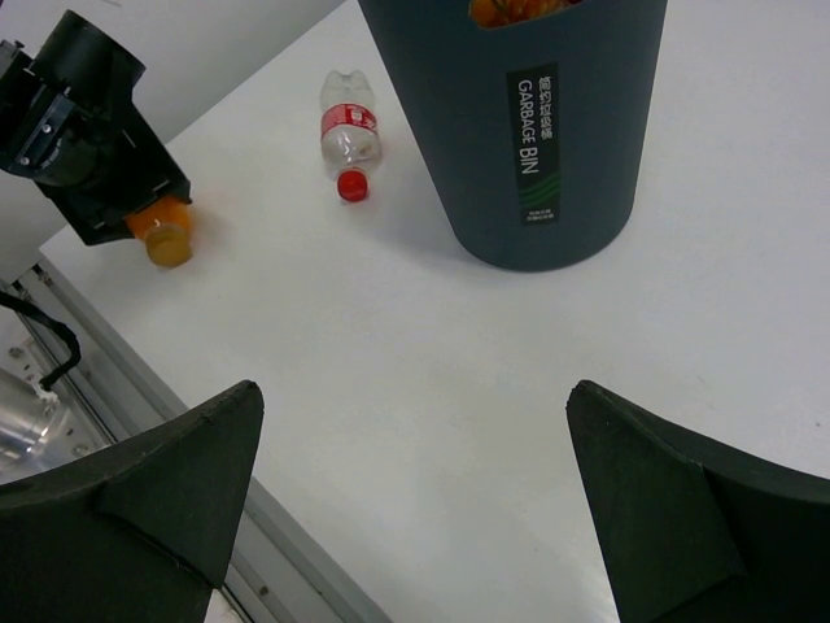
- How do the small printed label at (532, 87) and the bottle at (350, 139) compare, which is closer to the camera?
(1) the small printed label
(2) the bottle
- (1) the small printed label
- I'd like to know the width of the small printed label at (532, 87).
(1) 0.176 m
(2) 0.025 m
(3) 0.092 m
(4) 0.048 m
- (2) 0.025 m
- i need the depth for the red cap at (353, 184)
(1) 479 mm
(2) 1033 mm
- (1) 479 mm
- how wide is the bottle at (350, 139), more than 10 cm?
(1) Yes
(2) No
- (2) No
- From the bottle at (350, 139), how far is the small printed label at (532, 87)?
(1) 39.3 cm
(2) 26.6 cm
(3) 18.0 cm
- (2) 26.6 cm
